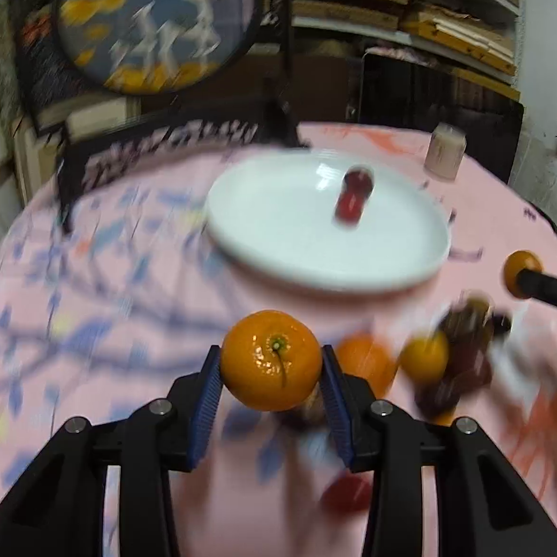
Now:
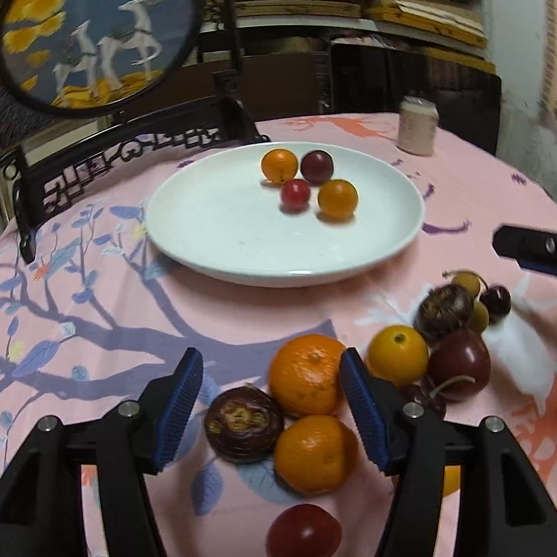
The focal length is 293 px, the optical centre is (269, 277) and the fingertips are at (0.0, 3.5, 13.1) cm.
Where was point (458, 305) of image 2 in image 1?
[471, 326]
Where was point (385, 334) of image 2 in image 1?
[418, 343]
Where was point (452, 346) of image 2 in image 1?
[463, 360]
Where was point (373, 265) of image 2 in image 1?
[406, 283]
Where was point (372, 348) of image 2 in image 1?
[403, 356]
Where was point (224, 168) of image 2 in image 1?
[273, 170]
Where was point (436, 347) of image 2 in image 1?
[452, 359]
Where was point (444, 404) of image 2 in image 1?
[452, 407]
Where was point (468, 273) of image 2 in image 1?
[480, 298]
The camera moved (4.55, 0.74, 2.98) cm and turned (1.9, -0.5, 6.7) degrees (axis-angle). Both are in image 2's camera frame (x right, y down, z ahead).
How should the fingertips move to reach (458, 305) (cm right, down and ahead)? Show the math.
Same point in image 1: (471, 326)
Lens distortion: too large to triangulate
Depth: about 15.3 cm
Right of the camera: about 11.6 cm
Down from the camera: about 1.7 cm
Offset = (right, down, depth) - fingertips = (11.6, 1.7, 15.3) - (0.0, 3.5, 13.1) = (11.6, -1.8, 2.2) cm
If I closed now, would that point be between the fingertips? no
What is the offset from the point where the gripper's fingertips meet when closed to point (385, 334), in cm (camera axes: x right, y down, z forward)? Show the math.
Same point in image 1: (418, 343)
Lens distortion: too large to triangulate
Depth: about 14.5 cm
Right of the camera: about 6.1 cm
Down from the camera: about 3.0 cm
Offset = (right, down, depth) - fingertips = (6.1, 3.0, 14.5) - (0.0, 3.5, 13.1) = (6.1, -0.5, 1.4) cm
If I closed now, would that point be between the fingertips? no
